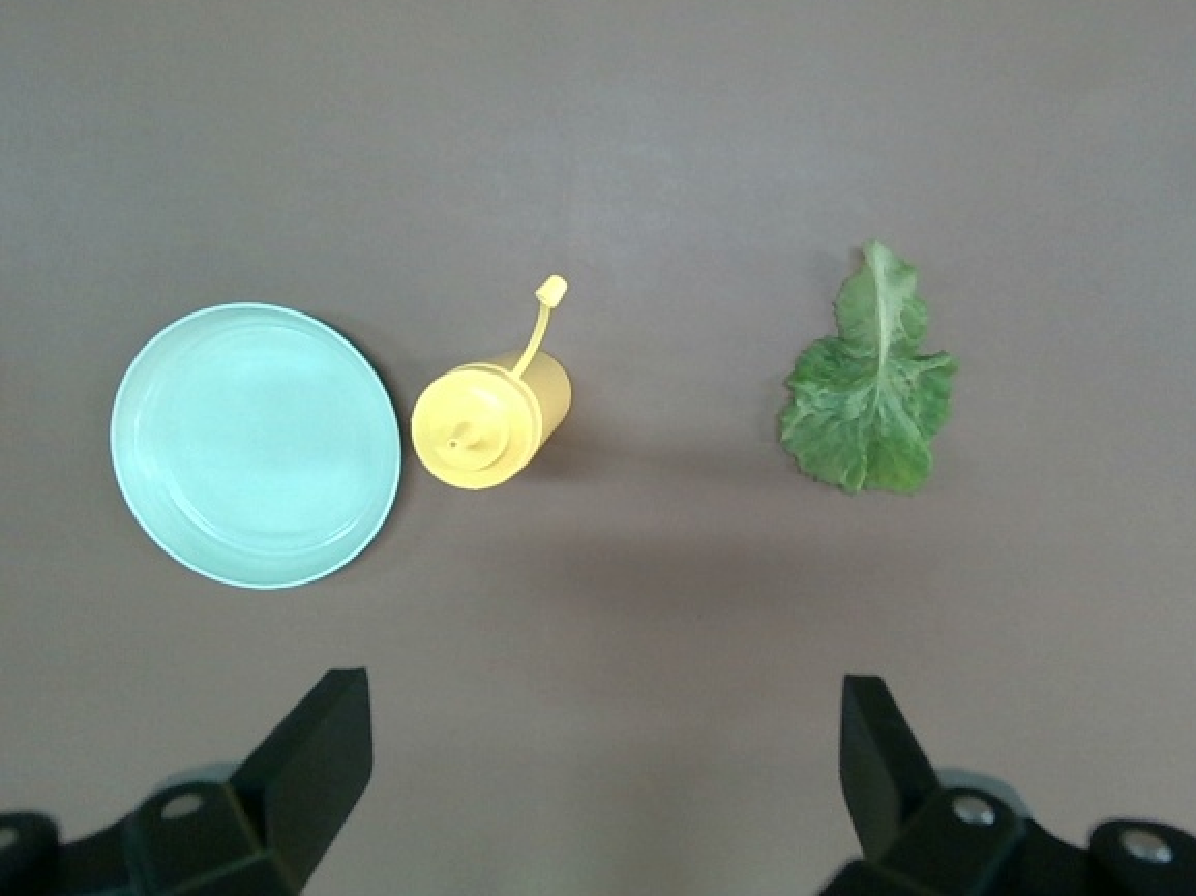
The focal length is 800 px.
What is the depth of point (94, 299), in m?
0.554
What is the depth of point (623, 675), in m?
0.591
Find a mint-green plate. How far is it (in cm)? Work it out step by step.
Position in the image: (255, 431)
Endpoints: (151, 340), (360, 550)
Apparent size = sqrt((360 - 151)^2 + (550 - 340)^2) = 296 px
Real size: about 19.8 cm
Distance from the camera = focal length * real size / apparent size = 800 * 19.8 / 296 = 53.5 cm
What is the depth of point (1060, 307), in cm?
55.8
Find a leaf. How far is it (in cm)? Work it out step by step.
Position in the image: (861, 419)
Endpoints: (827, 482), (924, 304)
Apparent size = sqrt((924 - 827)^2 + (482 - 304)^2) = 203 px
Real size: about 14.0 cm
Distance from the camera = focal length * real size / apparent size = 800 * 14.0 / 203 = 55.2 cm
